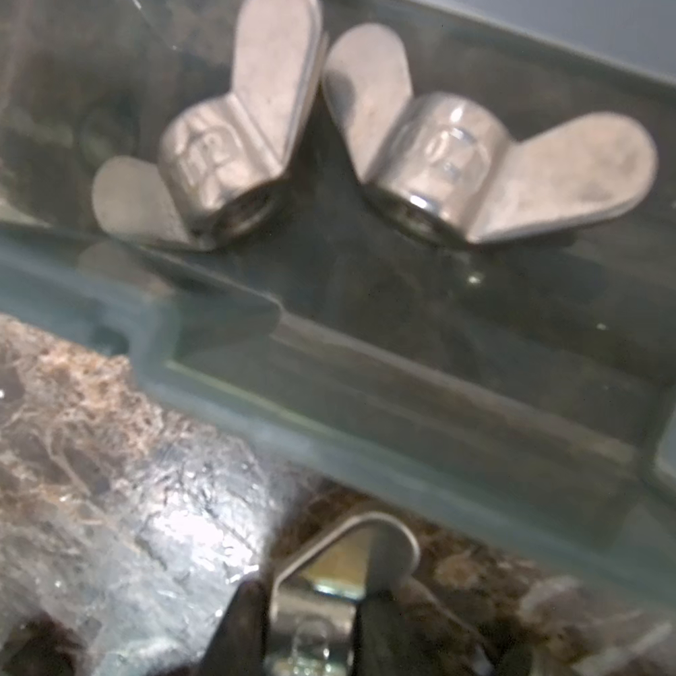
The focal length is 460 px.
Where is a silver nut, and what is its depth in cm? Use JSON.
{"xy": [185, 202], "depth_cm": 7.7}
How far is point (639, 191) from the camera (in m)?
0.066
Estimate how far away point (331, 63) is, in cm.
7.8
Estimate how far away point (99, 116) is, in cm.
9.5
